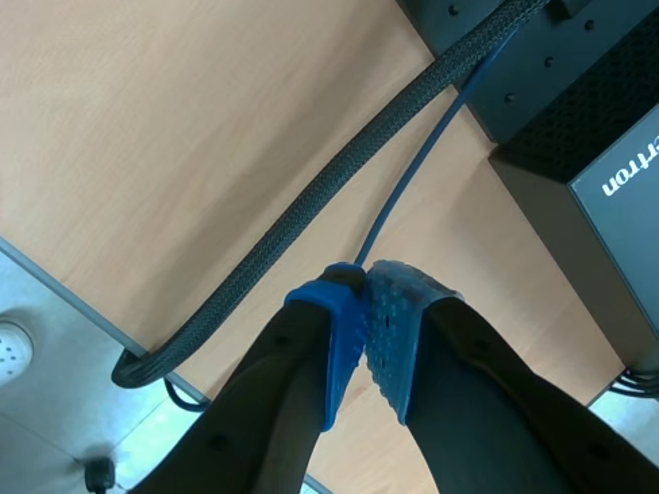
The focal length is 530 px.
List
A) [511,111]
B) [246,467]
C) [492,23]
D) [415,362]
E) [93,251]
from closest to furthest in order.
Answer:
[246,467] → [415,362] → [492,23] → [93,251] → [511,111]

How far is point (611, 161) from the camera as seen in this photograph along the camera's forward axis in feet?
0.857

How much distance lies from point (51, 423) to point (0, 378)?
0.518ft

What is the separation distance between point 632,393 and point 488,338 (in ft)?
1.274

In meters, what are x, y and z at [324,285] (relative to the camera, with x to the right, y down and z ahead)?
(-0.001, 0.008, 0.116)

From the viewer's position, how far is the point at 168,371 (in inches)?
11.81

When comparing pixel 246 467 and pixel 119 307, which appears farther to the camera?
pixel 119 307

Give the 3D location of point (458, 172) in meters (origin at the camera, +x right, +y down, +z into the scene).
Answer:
(0.078, -0.045, 0.326)

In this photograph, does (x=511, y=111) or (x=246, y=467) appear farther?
(x=511, y=111)

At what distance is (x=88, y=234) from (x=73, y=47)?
9.4 centimetres

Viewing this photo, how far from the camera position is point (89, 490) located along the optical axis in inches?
41.53

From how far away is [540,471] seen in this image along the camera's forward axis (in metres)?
0.068

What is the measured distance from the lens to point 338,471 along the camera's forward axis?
378 mm

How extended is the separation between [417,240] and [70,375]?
3.100 ft

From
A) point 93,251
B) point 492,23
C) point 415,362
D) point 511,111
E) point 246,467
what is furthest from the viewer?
point 511,111

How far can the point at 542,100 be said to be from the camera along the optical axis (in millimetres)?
318

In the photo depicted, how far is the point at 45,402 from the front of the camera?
1.043m

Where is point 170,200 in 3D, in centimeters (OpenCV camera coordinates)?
(-8.7, -2.5, 28.9)

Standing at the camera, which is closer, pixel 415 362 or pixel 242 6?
pixel 415 362

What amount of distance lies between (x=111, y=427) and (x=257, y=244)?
3.248ft

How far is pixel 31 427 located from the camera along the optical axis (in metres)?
1.050

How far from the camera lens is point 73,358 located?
103.0 centimetres

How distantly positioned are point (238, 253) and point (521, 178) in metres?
0.167
